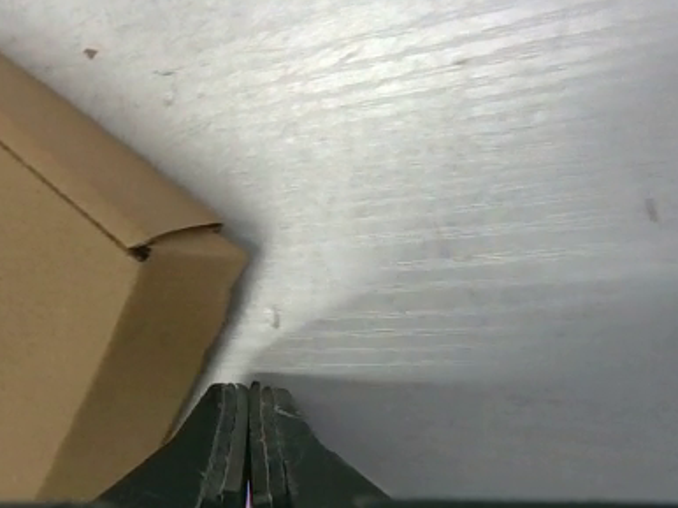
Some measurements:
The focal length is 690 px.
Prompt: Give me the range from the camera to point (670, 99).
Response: 11.1 centimeters

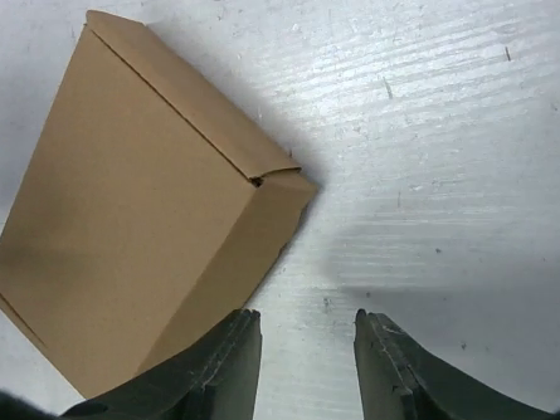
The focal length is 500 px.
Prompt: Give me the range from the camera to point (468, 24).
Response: 13.4 centimeters

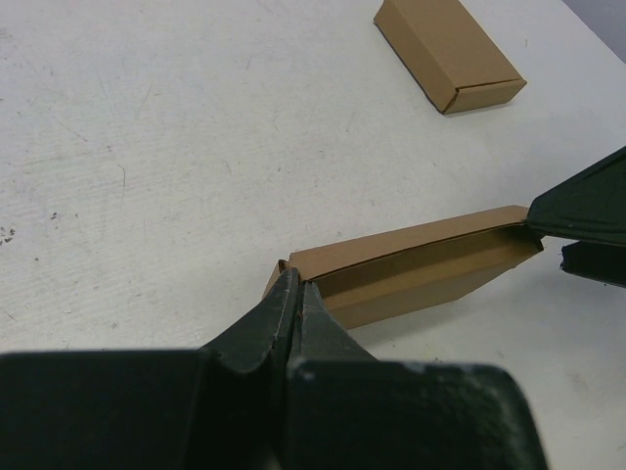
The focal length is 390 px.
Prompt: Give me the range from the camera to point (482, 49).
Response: 34.6 centimeters

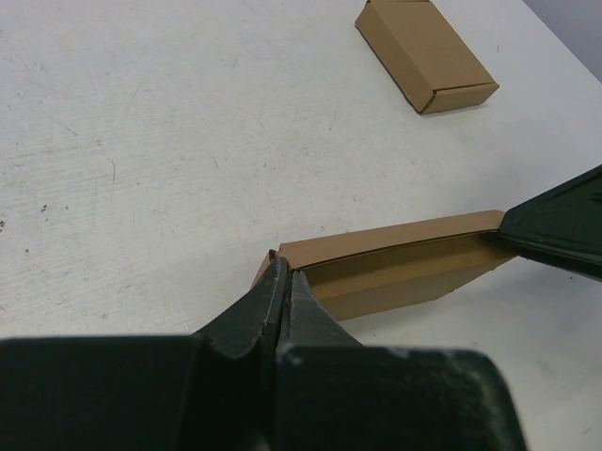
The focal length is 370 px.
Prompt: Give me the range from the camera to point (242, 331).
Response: 8.1 centimeters

